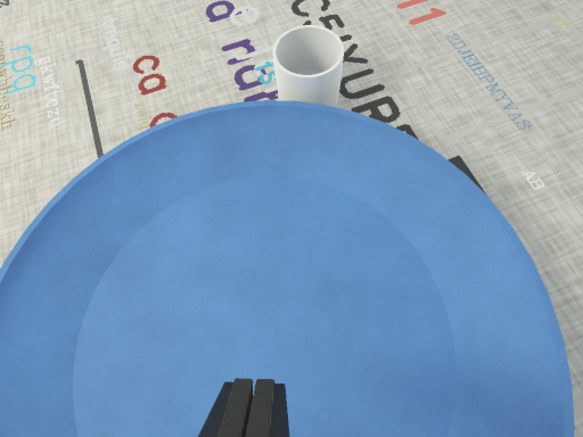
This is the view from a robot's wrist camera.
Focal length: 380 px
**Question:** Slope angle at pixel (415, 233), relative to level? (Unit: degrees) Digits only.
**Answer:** 22

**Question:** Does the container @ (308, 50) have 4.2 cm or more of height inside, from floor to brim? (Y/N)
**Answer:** N

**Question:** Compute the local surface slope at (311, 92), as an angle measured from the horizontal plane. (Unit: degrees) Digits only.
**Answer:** 89

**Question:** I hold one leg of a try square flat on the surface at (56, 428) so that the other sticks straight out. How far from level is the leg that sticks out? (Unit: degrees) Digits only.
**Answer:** 67

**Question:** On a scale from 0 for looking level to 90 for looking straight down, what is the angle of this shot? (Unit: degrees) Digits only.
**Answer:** 66

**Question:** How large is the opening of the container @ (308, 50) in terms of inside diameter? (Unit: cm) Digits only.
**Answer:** 3.4

